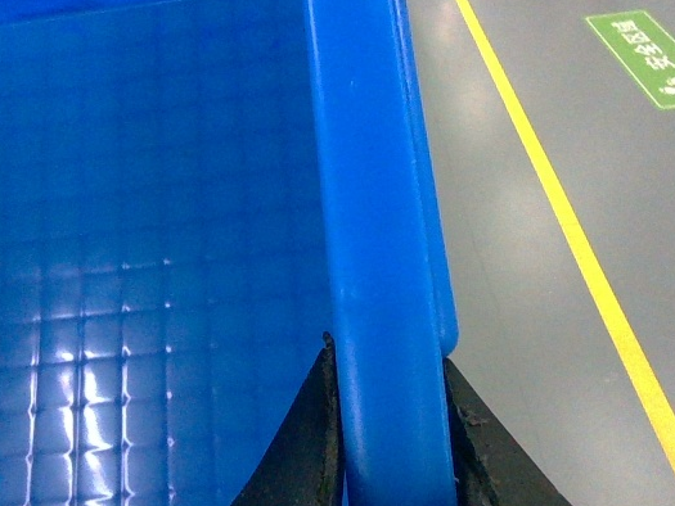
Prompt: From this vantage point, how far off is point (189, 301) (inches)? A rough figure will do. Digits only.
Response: 10

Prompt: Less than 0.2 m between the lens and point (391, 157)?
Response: yes

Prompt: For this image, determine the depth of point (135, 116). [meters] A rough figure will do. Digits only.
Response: 0.27

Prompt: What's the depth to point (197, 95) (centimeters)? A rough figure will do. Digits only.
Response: 27

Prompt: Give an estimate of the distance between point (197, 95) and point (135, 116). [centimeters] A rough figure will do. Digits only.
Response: 3

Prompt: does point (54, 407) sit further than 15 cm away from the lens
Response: yes

